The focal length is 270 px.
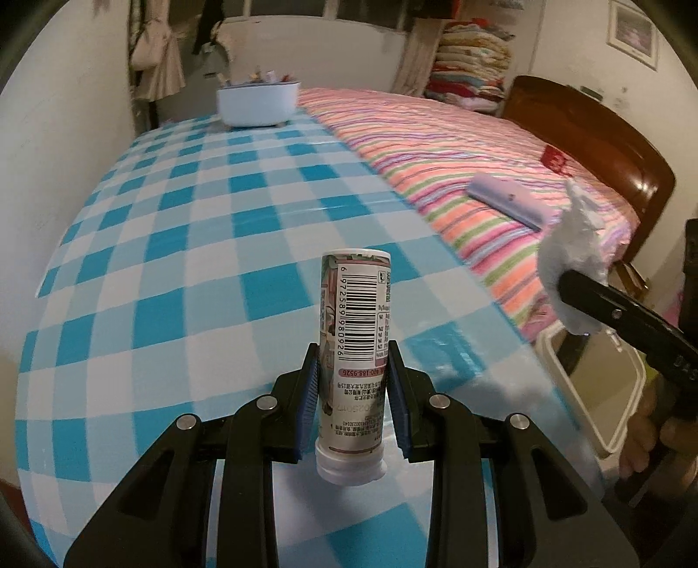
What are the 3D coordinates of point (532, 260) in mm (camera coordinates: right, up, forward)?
(256, 37, 315)

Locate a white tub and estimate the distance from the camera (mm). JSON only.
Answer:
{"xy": [258, 103], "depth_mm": 487}

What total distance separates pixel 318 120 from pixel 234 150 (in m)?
0.294

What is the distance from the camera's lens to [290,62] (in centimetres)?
175.8

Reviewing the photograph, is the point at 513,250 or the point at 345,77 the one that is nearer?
the point at 513,250

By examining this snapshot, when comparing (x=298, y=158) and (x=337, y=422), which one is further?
(x=298, y=158)

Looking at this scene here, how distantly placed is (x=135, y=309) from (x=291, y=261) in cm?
16.4

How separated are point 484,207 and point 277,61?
246.6 centimetres

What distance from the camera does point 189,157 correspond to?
0.418 metres

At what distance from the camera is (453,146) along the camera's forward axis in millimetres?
606

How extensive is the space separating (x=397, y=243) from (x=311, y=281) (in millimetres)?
111

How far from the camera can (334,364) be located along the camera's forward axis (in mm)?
99

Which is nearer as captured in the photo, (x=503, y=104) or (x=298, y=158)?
(x=298, y=158)

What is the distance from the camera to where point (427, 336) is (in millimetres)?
217

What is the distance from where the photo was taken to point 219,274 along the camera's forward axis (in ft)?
0.768

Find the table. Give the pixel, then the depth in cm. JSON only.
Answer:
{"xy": [183, 271], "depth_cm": 23.1}

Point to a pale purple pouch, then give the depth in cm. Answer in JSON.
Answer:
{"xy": [511, 201], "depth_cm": 35.2}

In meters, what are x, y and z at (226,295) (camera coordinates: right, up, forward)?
(-0.110, -0.007, 0.220)

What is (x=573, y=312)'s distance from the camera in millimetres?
113

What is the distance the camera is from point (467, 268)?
283 mm
